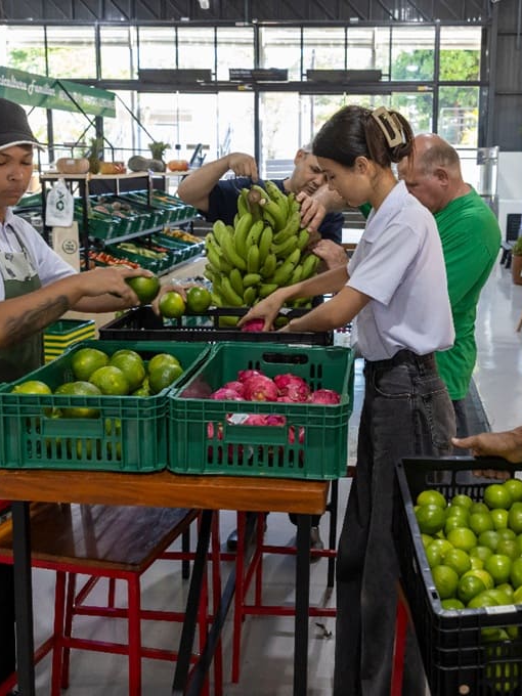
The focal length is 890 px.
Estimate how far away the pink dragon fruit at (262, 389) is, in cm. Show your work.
Edge pixels: (243, 387), (278, 387)
Real span: about 9.0 cm
Apparent span = 278 - 243 = 35 px
Depth = focal length * real span / apparent span = 890 * 9.0 / 35 = 228.9 cm
